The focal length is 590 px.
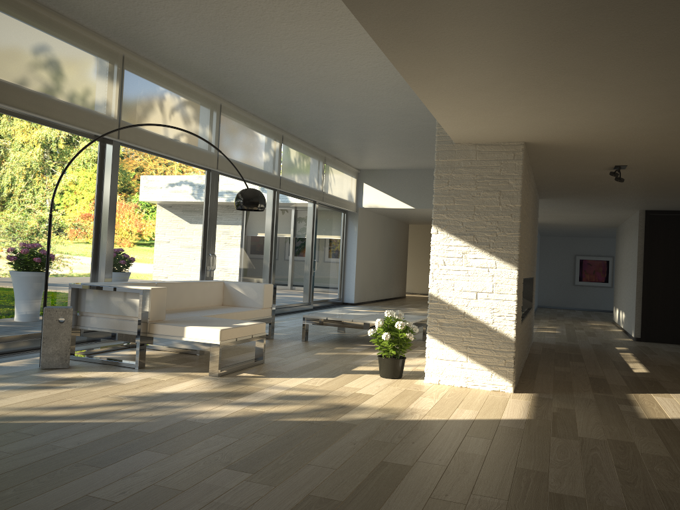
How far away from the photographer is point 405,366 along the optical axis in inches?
216

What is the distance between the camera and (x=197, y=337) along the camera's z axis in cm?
466

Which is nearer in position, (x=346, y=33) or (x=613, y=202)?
(x=346, y=33)

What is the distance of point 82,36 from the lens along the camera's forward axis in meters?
5.58

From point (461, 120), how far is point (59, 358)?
3.52 m

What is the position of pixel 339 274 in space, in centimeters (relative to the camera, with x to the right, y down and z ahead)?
(-1, 60, 1310)

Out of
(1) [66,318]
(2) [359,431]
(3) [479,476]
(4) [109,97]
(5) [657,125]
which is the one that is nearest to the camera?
(3) [479,476]

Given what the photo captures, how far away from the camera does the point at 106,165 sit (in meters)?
6.06

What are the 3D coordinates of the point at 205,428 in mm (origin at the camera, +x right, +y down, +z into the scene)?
(-731, 985, 3199)

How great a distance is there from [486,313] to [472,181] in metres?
1.05

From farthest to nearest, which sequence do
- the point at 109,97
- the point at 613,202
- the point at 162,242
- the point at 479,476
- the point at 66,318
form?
the point at 613,202
the point at 162,242
the point at 109,97
the point at 66,318
the point at 479,476

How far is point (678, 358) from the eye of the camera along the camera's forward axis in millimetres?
7080

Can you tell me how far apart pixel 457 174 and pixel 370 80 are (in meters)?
2.50

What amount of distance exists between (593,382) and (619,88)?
9.72ft

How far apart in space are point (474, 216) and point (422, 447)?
2.18m

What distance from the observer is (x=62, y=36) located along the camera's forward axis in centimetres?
536

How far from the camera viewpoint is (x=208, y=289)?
21.6 feet

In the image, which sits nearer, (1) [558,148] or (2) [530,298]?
(1) [558,148]

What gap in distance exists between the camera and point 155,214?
6798mm

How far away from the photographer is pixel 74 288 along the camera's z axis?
198 inches

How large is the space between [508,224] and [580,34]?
225 centimetres

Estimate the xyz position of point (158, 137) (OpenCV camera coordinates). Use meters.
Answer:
(-2.06, -1.24, 6.68)

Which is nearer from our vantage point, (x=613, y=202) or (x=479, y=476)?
(x=479, y=476)
